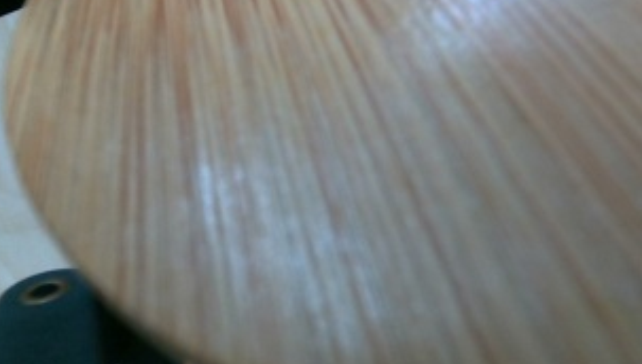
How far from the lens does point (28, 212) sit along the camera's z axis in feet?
0.953

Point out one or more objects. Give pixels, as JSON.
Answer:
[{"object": "disc", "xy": [429, 144]}]

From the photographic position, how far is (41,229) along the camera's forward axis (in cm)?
28.3

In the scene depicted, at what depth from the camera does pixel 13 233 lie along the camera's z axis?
11.16 inches

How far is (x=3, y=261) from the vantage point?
0.896 feet

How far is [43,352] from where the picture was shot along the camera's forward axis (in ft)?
0.207
